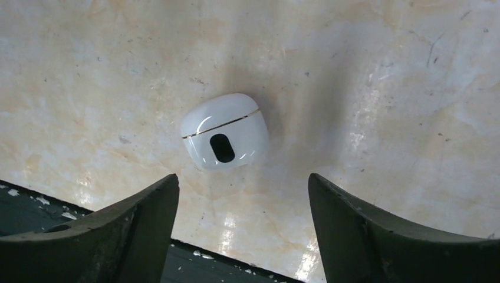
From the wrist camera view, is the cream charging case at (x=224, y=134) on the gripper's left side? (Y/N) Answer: Y.
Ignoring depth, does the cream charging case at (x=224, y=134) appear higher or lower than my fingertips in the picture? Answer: The cream charging case at (x=224, y=134) is higher in the picture.
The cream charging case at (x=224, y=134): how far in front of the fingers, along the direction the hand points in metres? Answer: Around 0.022 meters to go.
